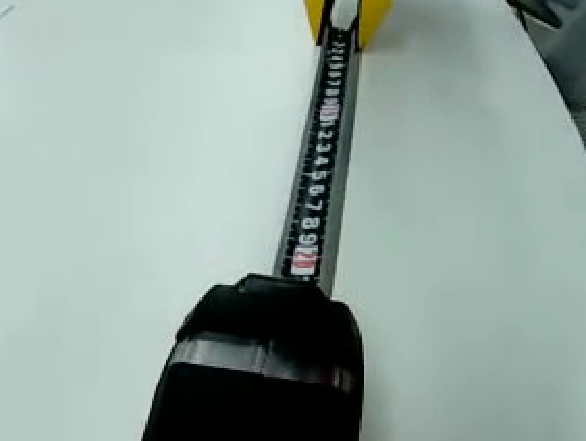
For pixel column 171, row 117 and pixel column 119, row 26, whose distance to the camera is larger?
Pixel column 119, row 26.
pixel column 52, row 44 further than 20 in from cam
(yes/no)
No.
Which of the case located at column 248, row 435 or the blade located at column 321, row 163 is the shorter distance from the camera?
The case.
quick check: pixel column 119, row 371 or pixel column 67, row 3 closer to cam?
Pixel column 119, row 371.
Estimate how far the blade located at column 321, row 163 lies from the case located at column 248, row 435 in the physical scene.
6.7 in.
Please tell me the depth of pixel column 551, row 165 as seen from the camera.
9.9 in.
What's the depth of pixel column 389, row 310 in this frame?
7.3 in.
